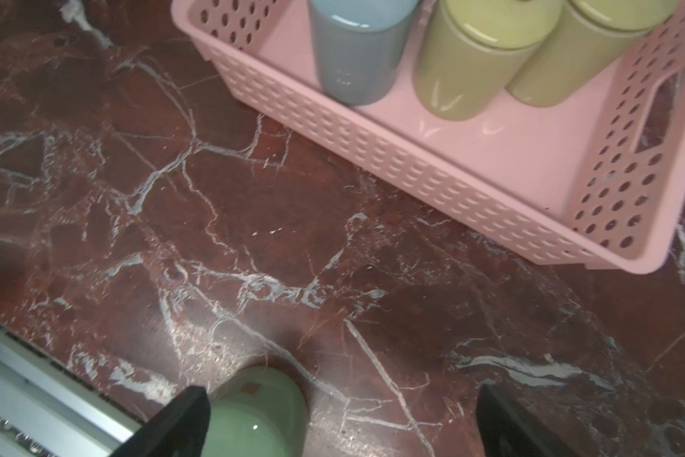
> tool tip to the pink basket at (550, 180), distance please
approx 26.9 cm
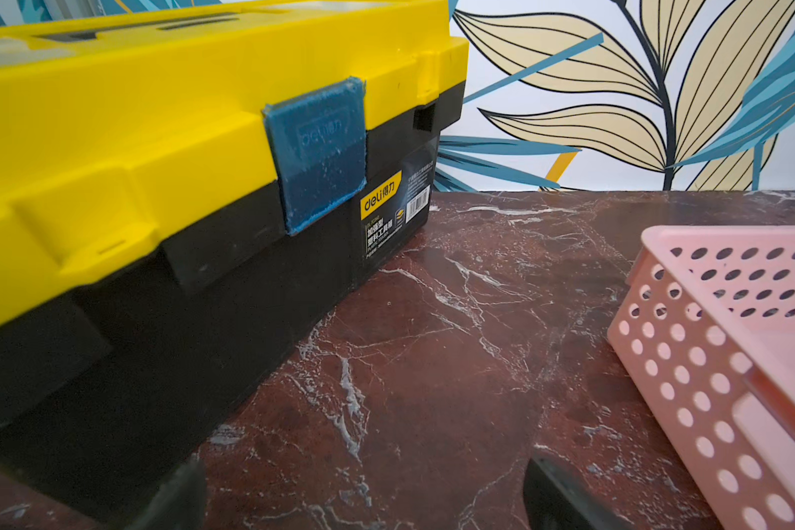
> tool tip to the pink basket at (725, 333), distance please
approx 16.8 cm
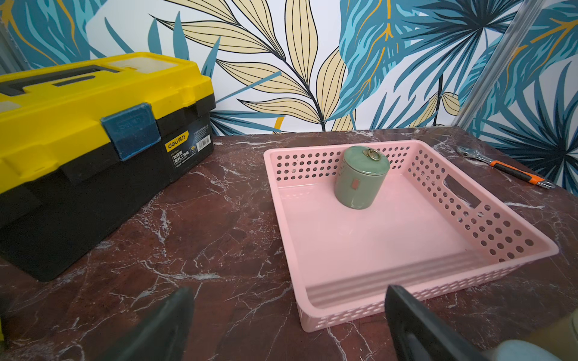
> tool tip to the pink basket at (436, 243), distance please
approx 35.4 cm
